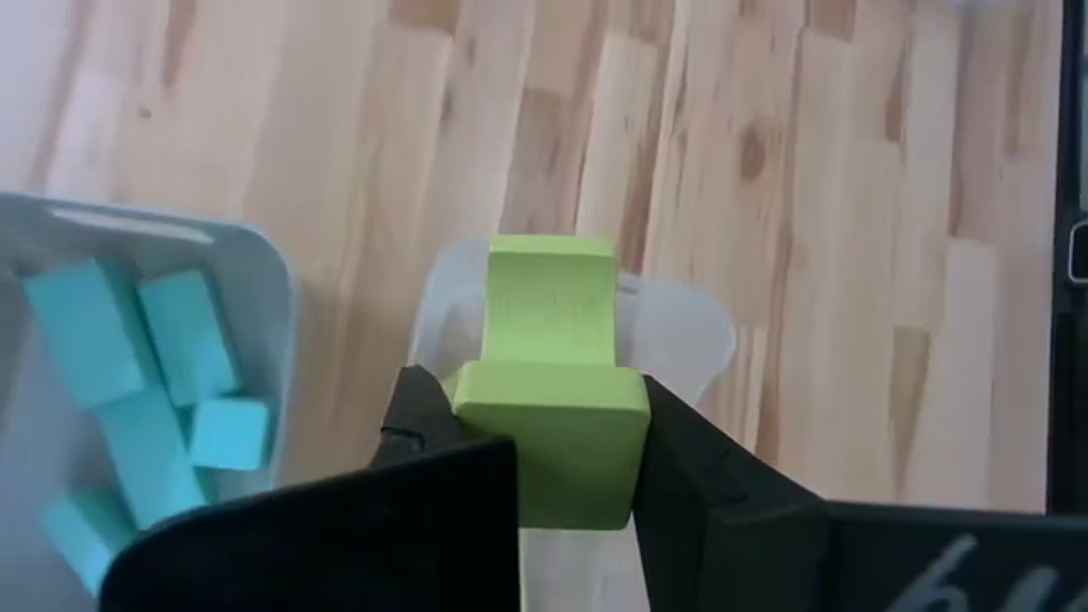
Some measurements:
[request] Reading this photo left to right like a line of text, which comes first, the lime green block at (568, 408) or the cyan bar block at (85, 519)? Return JSON.
[reply] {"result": "the cyan bar block"}
[request] Suppose a coordinate system puts the lime green block at (568, 408) at a higher x than the cyan cube at (232, 419). Toward which image side, left or right, does x increase? Return JSON.
[reply] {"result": "right"}
[request] To tow the cyan bar block at (85, 519) closer to the centre of the photo, which side of it should the rope be tied to, left or right? Return JSON.
[reply] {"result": "right"}
